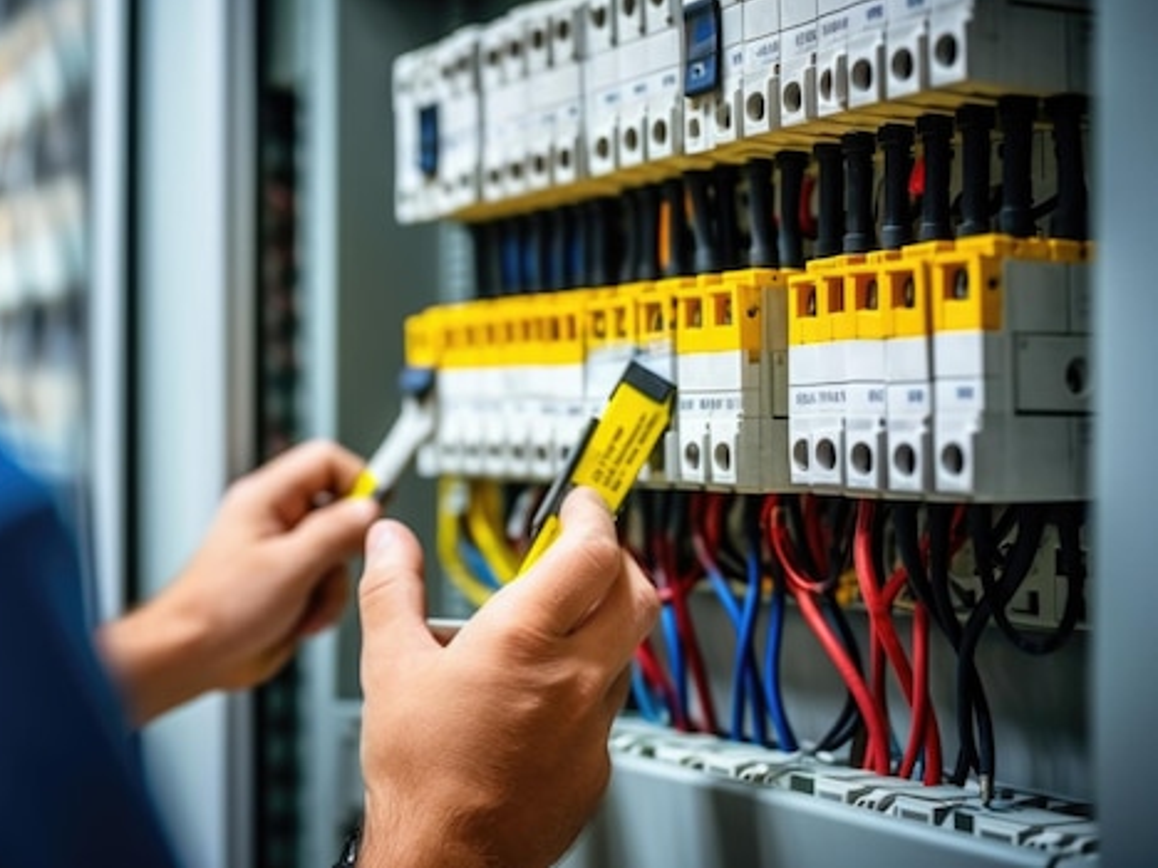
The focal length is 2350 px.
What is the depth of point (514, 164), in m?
0.909
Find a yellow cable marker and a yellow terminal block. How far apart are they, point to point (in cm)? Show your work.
Yellow cable marker: pixel (608, 452), depth ≈ 80.7 cm
Yellow terminal block: pixel (1010, 370), depth ≈ 71.9 cm
Gap across the image ≈ 11.8 cm
Depth gap = 80.7 − 71.9 = 8.8 cm
Distance = √(gap across the image² + depth gap²) = √(11.8² + 8.8²) = 14.7 cm
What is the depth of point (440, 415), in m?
0.970
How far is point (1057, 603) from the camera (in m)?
0.743
